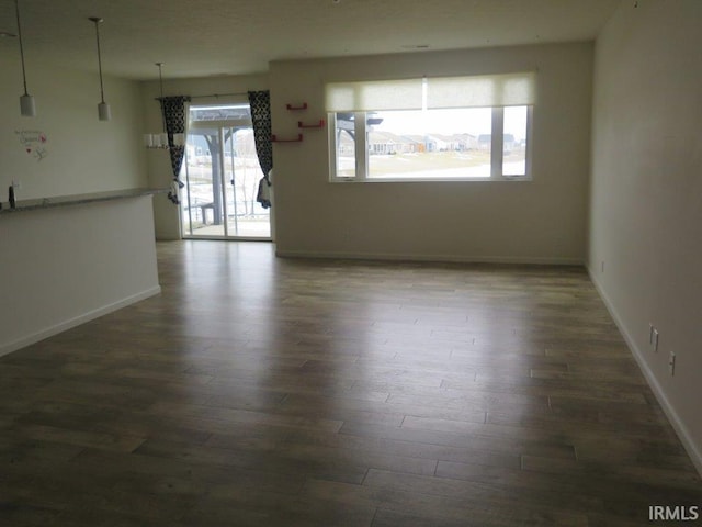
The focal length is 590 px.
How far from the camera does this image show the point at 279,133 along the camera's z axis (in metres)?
8.16

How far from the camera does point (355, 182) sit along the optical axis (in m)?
8.02

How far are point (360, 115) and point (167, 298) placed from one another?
3.66 meters

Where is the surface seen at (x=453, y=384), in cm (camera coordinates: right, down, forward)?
(62, 73, 358)

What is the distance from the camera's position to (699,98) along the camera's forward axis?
2684 mm

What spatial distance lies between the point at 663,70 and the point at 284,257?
18.8 feet

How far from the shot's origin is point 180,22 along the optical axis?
555cm

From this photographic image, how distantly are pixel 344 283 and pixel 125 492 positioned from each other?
4221mm

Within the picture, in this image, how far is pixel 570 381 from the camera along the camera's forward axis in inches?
141

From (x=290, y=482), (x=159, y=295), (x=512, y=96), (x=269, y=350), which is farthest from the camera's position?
(x=512, y=96)

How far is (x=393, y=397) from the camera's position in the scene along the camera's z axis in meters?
3.40

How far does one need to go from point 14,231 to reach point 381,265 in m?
4.38

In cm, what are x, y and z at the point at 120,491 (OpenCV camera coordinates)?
(-97, 96, 249)

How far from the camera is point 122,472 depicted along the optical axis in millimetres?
2637

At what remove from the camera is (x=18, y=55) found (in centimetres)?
718

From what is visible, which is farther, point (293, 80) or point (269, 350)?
point (293, 80)

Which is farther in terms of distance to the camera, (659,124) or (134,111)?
(134,111)

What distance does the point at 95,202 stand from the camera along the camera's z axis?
16.6 feet

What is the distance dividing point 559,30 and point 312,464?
5.44 metres

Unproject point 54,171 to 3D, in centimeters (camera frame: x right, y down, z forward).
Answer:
(-405, -125, 807)

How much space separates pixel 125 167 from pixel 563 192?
6672 mm

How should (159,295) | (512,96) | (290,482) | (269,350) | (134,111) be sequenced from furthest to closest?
1. (134,111)
2. (512,96)
3. (159,295)
4. (269,350)
5. (290,482)

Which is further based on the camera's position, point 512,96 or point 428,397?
point 512,96
